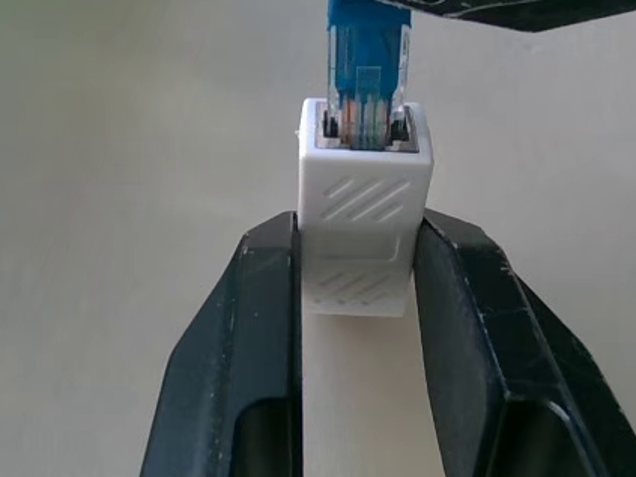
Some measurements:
The surface at (5,277) further away than the surface at (514,366)? -> Yes
The surface at (65,215) further away than the surface at (247,271)? -> Yes
The surface at (152,288) further away than the surface at (354,8)? -> Yes
What's the distance to the surface at (193,86) from the camera position in millimetres? Digits only. -> 131
Using depth, how far is the surface at (247,271) from the surface at (5,277) in millimetres? Digits only. -> 59
